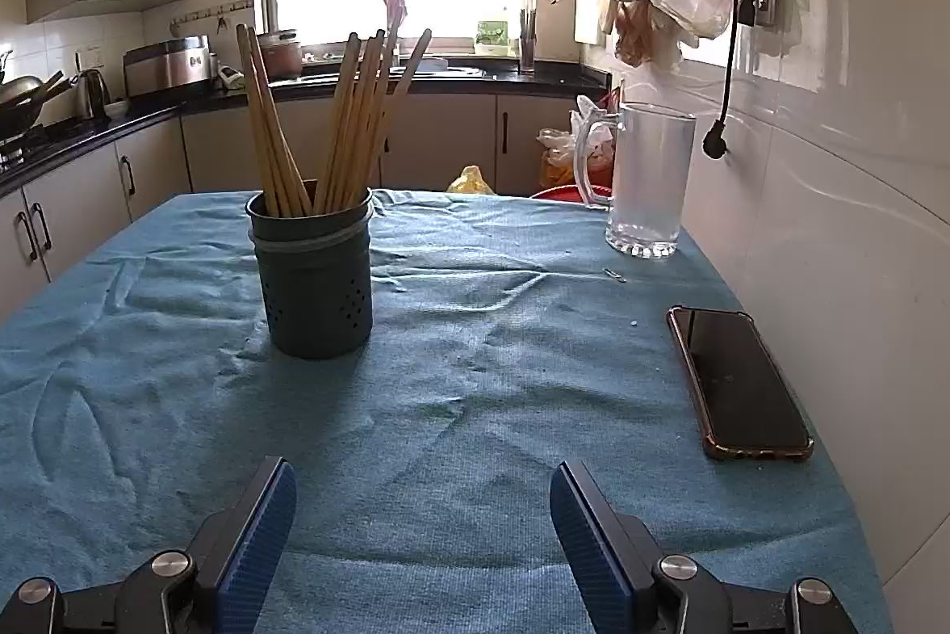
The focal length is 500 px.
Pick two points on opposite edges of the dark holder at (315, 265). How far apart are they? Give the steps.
True size ≈ 7.1 cm
Opposite edges: (260, 276), (370, 275)
Size in the image = √((370 − 260)² + (276 − 275)²) = 110 px
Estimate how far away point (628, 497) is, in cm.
22.8
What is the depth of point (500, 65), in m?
1.743
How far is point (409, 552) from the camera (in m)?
0.209
